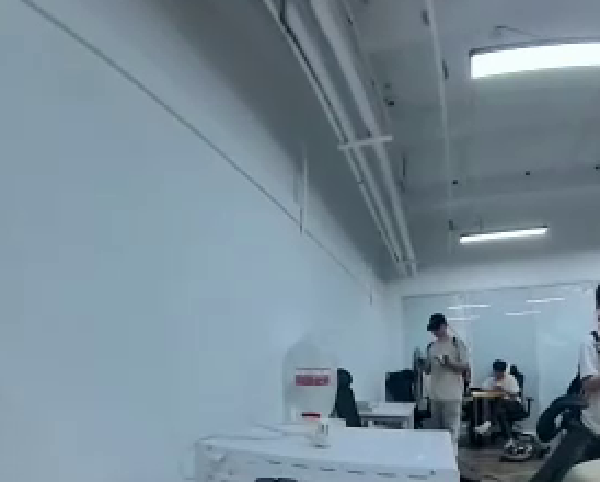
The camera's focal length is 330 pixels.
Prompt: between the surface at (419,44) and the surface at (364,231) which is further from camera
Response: the surface at (364,231)

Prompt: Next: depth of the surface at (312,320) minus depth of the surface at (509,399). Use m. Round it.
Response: approximately -1.6 metres

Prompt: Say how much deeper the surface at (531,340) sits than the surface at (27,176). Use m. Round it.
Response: approximately 3.7 metres

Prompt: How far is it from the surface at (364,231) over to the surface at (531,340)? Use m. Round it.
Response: approximately 3.1 metres

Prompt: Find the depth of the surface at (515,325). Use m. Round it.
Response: approximately 4.6 metres

